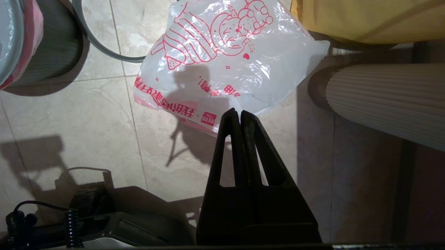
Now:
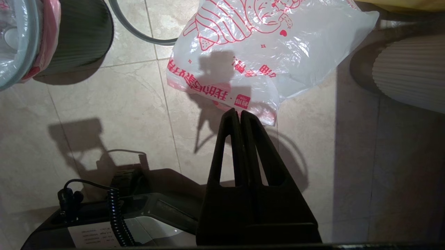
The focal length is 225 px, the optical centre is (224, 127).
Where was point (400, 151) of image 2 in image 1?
[354, 165]
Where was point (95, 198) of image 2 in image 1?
[50, 221]
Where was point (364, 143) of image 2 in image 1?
[323, 158]
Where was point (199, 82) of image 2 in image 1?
[166, 99]
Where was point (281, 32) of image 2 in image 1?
[244, 55]
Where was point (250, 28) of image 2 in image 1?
[215, 50]
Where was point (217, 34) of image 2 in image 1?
[184, 54]
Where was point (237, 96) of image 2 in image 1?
[203, 113]
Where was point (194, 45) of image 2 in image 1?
[161, 64]
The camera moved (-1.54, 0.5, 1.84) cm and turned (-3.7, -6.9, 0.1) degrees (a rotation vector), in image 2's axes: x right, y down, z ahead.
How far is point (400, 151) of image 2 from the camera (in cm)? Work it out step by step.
Match in image 1: (354, 165)
Lens distortion: small
With the camera's turn undone = (354, 165) rotated by (3.7, 6.9, -0.1) degrees = (392, 152)
Disparity in x = 392 - 400 = -8 px, too small to triangulate
Depth ≈ 70.8 cm
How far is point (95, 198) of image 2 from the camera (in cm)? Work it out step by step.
Match in image 1: (50, 221)
Lens distortion: small
With the camera's turn undone = (50, 221) rotated by (3.7, 6.9, -0.1) degrees = (93, 198)
Disparity in x = 93 - 95 = -2 px, too small to triangulate
Depth ≈ 70.3 cm
